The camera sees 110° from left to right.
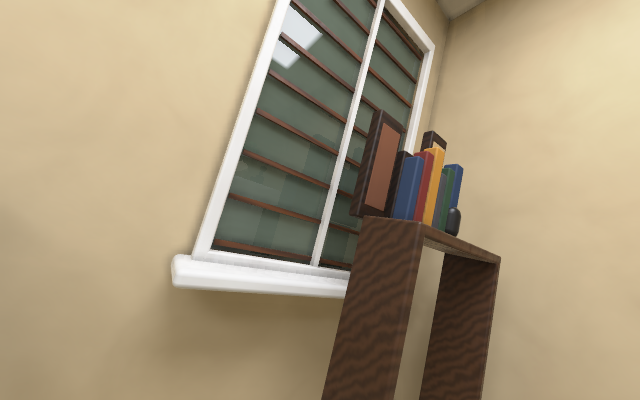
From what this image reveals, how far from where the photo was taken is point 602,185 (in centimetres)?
96.6

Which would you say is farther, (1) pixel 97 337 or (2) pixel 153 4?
(2) pixel 153 4

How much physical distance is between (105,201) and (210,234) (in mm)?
327

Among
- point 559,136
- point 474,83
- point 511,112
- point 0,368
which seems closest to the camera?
point 0,368

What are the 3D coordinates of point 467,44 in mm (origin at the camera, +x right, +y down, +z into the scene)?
(1096, -1155, 1686)

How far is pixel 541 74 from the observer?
1259mm

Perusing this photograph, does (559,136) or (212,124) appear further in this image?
(559,136)

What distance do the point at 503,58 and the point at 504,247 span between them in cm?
120.2

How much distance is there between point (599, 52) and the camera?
3.593ft

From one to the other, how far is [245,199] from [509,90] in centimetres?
164.6

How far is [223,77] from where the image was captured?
0.912m

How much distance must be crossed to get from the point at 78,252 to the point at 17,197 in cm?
20.4

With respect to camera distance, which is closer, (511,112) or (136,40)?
(136,40)

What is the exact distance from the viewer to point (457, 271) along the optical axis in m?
1.099

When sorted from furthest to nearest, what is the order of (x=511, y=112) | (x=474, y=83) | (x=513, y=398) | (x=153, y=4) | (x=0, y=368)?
(x=474, y=83) > (x=511, y=112) > (x=513, y=398) > (x=153, y=4) > (x=0, y=368)

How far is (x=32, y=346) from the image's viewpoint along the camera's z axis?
647mm

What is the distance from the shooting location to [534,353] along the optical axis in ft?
3.217

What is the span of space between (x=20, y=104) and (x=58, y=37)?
0.727 ft

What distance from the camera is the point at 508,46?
1445 millimetres

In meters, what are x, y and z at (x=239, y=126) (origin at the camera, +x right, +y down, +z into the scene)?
(-0.313, -0.285, 0.882)

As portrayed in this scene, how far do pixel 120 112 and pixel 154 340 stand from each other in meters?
0.791

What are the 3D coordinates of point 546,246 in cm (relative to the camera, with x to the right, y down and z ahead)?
(104.4, 21.4, 104.6)

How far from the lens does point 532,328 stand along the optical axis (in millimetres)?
1007
